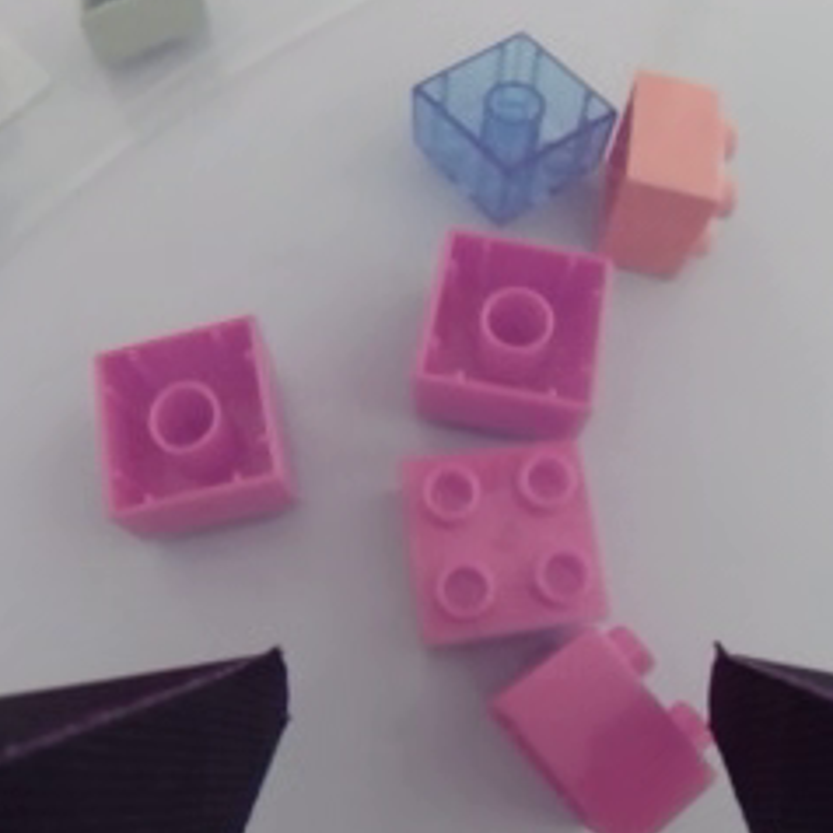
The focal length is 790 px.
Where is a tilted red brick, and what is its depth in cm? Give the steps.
Pixel: (603, 736)
Edge pixels: (549, 785), (659, 698)
Size in the image = sqrt((659 - 549)^2 + (785 - 698)^2) = 140 px
True size: about 2.1 cm
Depth = focal length * true size / size in the image = 790 * 2.1 / 140 = 11.8 cm
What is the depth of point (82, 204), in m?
0.163
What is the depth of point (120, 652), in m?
0.137
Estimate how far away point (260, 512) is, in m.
0.141
